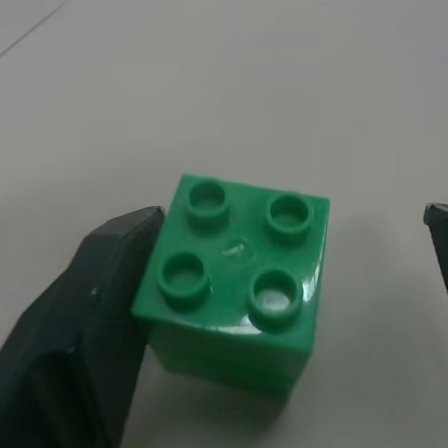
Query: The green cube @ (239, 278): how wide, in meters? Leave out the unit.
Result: 0.032
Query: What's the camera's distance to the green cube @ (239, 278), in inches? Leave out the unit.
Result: 3.0
